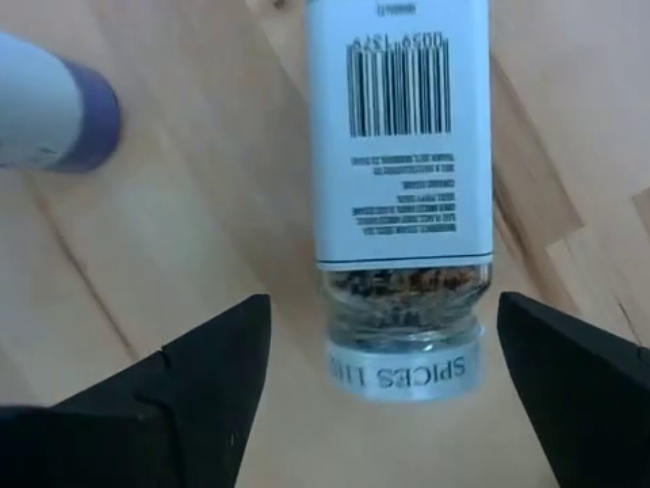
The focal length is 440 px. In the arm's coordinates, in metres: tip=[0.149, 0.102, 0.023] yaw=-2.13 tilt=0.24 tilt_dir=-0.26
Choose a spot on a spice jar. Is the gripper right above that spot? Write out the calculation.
Spice jar: at (400, 176)
Spot straight below the gripper: (397, 315)
Error right in the image ≈ 0.000 m
Error up in the image ≈ 0.034 m
Image right, in the arm's axes = (cos(yaw), sin(yaw)) = (cos(-2.13), sin(-2.13)) = (-0.531, -0.848)
Image up, in the arm's axes = (-sin(yaw), cos(yaw)) = (0.848, -0.531)
Move = error right * image right + error up * image up = 0.000 * (-0.531, -0.848) + 0.034 * (0.848, -0.531) = (0.029, -0.018) m
Goal = tip + move = (0.149, 0.102) + (0.029, -0.018) = (0.178, 0.084) m
Distance to move = sqrt(0.029^2 + (-0.018)^2) = 0.034 m
Lined up (within 0.02 m)? 0.034 >= 0.02, so no
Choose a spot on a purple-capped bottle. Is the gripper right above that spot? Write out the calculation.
Purple-capped bottle: at (4, 109)
Spot straight below the gripper: (397, 315)
Error right in the image ≈ -0.087 m
Error up in the image ≈ 0.049 m
Image right, in the arm's axes = (cos(yaw), sin(yaw)) = (cos(-2.13), sin(-2.13)) = (-0.531, -0.848)
Image up, in the arm's axes = (-sin(yaw), cos(yaw)) = (0.848, -0.531)
Move = error right * image right + error up * image up = -0.087 * (-0.531, -0.848) + 0.049 * (0.848, -0.531) = (0.088, 0.048) m
Goal = tip + move = (0.149, 0.102) + (0.088, 0.048) = (0.237, 0.150) m
Distance to move = sqrt(0.088^2 + 0.048^2) = 0.100 m
Lined up (within 0.02 m)? 0.100 >= 0.02, so no
